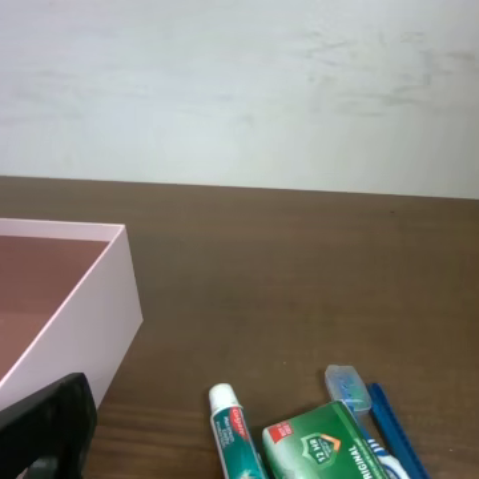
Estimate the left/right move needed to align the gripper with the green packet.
0.7 cm right.
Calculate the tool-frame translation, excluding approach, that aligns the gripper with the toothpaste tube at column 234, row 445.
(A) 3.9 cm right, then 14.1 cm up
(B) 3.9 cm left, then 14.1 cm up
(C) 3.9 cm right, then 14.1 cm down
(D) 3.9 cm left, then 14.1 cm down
(D) 3.9 cm left, then 14.1 cm down
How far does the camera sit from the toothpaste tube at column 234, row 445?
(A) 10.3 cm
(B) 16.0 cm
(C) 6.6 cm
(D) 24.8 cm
(D) 24.8 cm
